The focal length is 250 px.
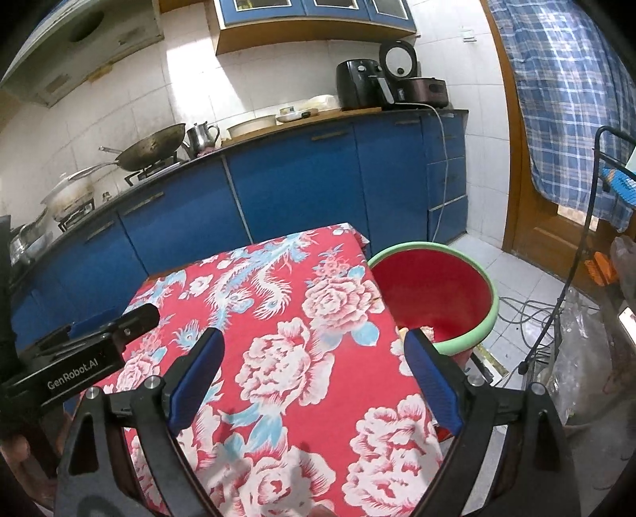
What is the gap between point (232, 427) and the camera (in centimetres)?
20.8

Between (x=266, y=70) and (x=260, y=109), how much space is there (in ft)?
0.769

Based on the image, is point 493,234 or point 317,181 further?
point 493,234

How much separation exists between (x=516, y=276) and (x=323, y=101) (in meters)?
1.283

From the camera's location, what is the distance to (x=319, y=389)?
23.3 cm

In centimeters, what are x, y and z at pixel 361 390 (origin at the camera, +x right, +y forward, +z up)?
(4.6, 22.1, -12.7)

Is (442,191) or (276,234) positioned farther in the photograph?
(442,191)

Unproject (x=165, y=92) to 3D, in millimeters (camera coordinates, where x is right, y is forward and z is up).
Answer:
(-734, 798, 835)

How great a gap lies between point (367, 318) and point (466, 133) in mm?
1332

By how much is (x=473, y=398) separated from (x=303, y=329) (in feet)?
0.866

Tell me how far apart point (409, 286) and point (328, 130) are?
0.593 m

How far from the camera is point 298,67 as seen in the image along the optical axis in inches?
39.75

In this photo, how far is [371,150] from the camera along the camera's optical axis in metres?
0.855

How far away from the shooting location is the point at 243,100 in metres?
0.992

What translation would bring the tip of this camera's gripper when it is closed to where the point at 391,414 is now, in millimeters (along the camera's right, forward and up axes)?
(69, 60, -104)

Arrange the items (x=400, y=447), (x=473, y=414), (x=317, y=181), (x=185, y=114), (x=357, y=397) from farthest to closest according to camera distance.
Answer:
1. (x=185, y=114)
2. (x=317, y=181)
3. (x=357, y=397)
4. (x=400, y=447)
5. (x=473, y=414)

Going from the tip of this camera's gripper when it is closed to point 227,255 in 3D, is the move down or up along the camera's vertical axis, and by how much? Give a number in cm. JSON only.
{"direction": "up", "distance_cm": 5.8}

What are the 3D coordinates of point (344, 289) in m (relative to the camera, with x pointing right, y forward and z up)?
(0.041, 0.362, -0.038)

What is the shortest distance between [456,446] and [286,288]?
0.364 metres

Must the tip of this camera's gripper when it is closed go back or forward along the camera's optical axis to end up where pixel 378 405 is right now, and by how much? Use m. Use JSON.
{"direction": "forward", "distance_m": 0.073}

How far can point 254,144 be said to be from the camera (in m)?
0.677

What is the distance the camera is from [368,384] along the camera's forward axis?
224 mm

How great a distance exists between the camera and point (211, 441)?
19.3 cm

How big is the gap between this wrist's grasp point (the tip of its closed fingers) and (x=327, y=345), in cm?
16.4

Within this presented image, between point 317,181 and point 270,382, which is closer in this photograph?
point 270,382

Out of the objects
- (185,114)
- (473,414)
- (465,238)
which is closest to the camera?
(473,414)

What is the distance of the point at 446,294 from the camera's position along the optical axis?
46.1 centimetres
